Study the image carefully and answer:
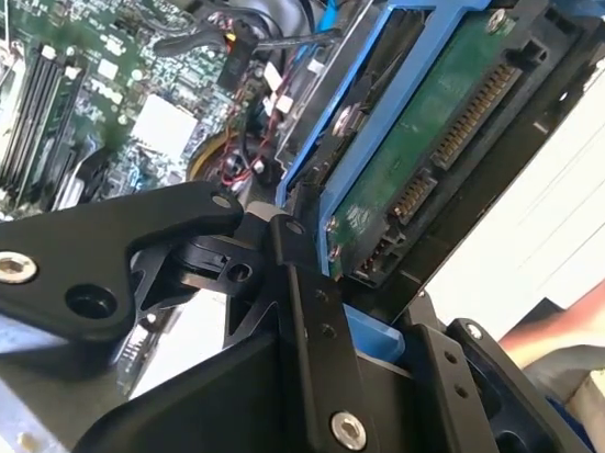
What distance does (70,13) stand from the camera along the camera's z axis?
1.177 ft

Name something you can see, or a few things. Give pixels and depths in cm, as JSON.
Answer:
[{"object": "disk", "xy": [433, 142], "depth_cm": 9.7}]

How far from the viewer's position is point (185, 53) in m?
0.37

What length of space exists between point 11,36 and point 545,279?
58.3 centimetres

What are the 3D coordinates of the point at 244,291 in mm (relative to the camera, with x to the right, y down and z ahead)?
(-14, 16, 107)

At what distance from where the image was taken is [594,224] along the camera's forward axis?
1.527ft

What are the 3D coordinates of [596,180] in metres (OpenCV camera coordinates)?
(0.309, -0.049, 0.439)

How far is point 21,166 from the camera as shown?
0.41 metres

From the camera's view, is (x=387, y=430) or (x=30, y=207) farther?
(x=30, y=207)

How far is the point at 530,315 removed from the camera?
64.2cm

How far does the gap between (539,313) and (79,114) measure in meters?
0.66

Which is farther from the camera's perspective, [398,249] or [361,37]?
[361,37]

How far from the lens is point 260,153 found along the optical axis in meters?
0.35

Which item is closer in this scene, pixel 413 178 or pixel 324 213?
pixel 413 178

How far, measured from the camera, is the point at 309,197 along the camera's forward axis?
0.14 m

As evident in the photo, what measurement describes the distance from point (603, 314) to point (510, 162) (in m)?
0.65

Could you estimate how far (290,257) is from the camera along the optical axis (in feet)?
0.33

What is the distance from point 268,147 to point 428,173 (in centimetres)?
26.2
